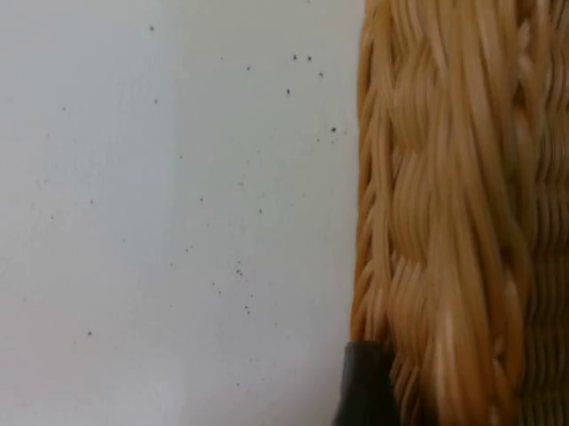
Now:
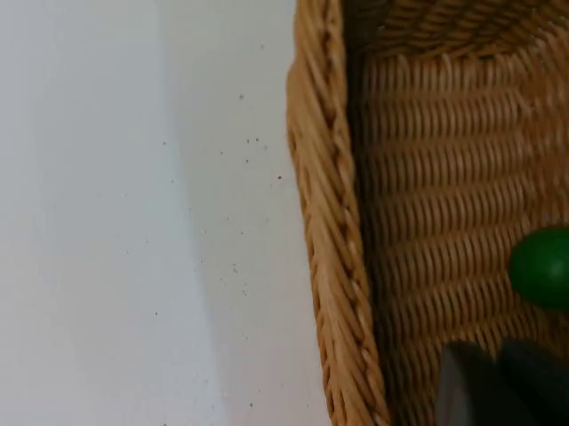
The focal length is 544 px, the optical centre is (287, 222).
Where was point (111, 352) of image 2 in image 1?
out of view
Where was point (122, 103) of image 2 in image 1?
out of view
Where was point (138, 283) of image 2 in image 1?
[50, 283]
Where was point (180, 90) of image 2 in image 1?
out of view
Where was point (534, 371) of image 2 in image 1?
on the gripper
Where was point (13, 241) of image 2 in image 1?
out of view
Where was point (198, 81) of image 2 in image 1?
out of view
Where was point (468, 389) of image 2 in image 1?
on the gripper
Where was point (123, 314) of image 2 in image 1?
[13, 335]
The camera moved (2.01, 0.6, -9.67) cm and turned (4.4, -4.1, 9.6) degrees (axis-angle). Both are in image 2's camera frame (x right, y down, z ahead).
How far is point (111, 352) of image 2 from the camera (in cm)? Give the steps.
In image 1: out of view, so can't triangulate
Depth ≈ 21.5 cm
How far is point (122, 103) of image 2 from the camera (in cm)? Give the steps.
In image 1: out of view, so can't triangulate
Depth ≈ 21.5 cm
